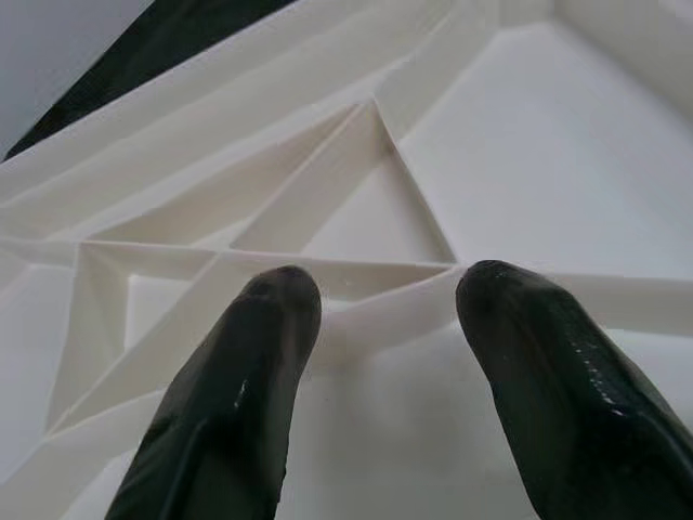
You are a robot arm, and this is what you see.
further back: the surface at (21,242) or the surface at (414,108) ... surface at (21,242)
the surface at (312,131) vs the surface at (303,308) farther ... surface at (312,131)
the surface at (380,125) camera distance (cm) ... 18
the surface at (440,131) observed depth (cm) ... 18
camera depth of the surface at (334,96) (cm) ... 21
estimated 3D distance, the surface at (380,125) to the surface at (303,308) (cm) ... 12
